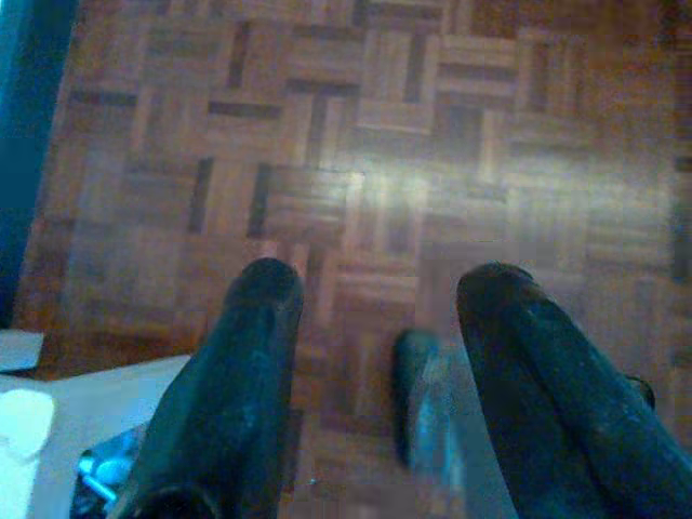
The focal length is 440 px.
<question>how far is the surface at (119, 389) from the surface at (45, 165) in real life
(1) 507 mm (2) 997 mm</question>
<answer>(1) 507 mm</answer>
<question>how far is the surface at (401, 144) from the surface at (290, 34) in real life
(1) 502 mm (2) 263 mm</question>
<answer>(2) 263 mm</answer>
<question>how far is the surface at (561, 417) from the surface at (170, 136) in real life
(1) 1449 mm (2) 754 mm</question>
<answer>(2) 754 mm</answer>
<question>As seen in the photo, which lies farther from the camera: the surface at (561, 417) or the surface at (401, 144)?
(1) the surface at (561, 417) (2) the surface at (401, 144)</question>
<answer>(2) the surface at (401, 144)</answer>
